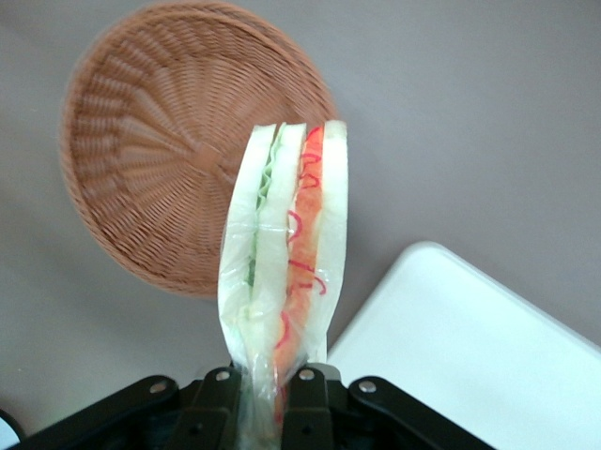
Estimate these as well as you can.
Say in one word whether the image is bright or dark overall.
Bright
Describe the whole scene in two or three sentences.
A black gripper at the bottom of the view holds a sandwich in clear wrapping above a plain grey surface. A round, reddish-brown woven basket sits behind it at the upper left, and a smooth white object with a rounded corner lies at the lower right.
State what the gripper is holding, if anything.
The gripper is holding a wrapped sandwich by the end of its clear wrapping.
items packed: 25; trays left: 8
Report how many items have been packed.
25 items
Of the spot at column 508, row 62 and the sandwich near column 286, row 254, which is a longer way from the camera? Use a full sentence.
Of the spot at column 508, row 62 and the sandwich near column 286, row 254, the camera is farther from the spot at column 508, row 62.
The spot at column 162, row 79 is how far from the camera in inches? Use a full sentence.
The photo places the spot at column 162, row 79 at a depth of 15.4 inches.
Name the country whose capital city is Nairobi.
Nairobi is the capital city of Kenya.
What's the distance to the basket near column 160, row 159 from the camera position in inches? Use a full sentence.
In camera coordinates, the basket near column 160, row 159 has a depth of 16.1 inches.
